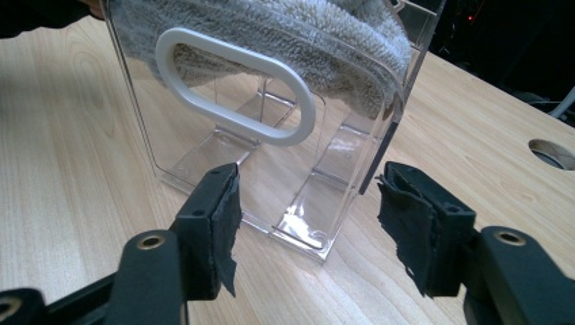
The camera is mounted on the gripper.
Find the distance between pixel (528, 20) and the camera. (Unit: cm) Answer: About 138.0 centimetres from the camera.
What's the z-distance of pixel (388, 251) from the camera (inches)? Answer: 8.4 inches, roughly.
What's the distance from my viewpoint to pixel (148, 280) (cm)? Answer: Roughly 5.2 centimetres from the viewpoint.
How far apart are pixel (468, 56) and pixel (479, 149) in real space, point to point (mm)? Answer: 1730 millimetres or so.
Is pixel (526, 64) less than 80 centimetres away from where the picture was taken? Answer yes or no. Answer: no
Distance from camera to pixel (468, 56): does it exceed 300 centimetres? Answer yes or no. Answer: no
